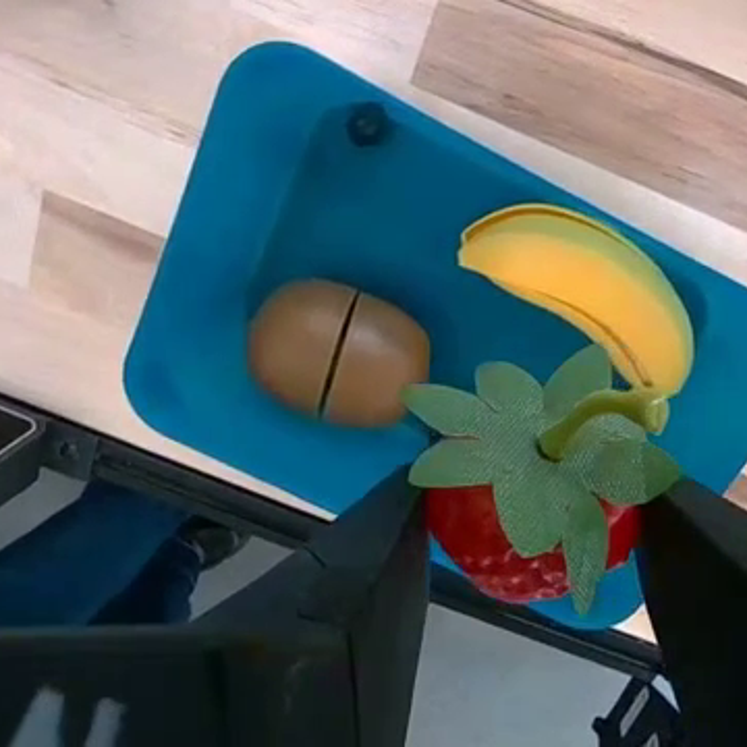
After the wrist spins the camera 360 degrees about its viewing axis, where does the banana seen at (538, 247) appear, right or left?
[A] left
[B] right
[B] right
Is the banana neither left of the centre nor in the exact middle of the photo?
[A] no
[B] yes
[B] yes
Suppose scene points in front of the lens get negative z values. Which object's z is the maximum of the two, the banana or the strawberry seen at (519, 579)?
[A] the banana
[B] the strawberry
[B] the strawberry
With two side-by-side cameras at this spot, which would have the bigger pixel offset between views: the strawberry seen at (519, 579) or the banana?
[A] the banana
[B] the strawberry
[B] the strawberry
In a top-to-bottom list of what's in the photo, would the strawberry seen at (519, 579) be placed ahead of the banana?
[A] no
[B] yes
[A] no
